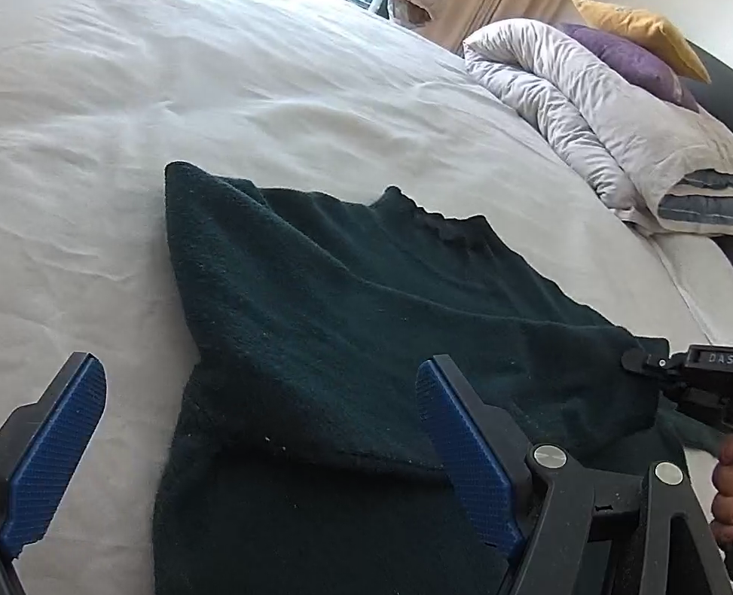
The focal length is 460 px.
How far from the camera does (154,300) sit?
203 millimetres

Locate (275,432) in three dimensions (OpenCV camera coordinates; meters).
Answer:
(-0.034, 0.054, 0.179)

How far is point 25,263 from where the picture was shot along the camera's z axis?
17.1cm

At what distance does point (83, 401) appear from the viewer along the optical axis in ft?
0.302

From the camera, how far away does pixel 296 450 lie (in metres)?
0.180

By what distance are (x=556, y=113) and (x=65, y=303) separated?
50.31 inches

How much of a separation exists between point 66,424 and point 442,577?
167 millimetres

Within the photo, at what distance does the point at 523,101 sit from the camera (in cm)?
123.3

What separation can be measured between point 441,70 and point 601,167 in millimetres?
488

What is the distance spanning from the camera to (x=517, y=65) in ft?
4.214

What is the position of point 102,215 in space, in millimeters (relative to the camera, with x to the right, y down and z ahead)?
(-139, -42, 218)

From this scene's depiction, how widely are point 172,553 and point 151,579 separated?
13 millimetres

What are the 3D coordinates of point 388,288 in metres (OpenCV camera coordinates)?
(0.014, -0.005, 0.296)

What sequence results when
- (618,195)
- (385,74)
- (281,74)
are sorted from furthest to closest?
(618,195) > (385,74) > (281,74)

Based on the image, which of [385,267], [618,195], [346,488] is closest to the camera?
[346,488]

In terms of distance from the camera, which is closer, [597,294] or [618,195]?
[597,294]

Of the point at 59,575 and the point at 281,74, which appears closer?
the point at 59,575

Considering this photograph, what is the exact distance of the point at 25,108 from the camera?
0.237 metres

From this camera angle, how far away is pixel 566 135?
1116 millimetres

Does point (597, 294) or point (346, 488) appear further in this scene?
point (597, 294)

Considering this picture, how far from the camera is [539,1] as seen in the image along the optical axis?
215.5 centimetres

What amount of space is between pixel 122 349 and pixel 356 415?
0.350 feet

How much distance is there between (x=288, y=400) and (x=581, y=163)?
1.124 meters
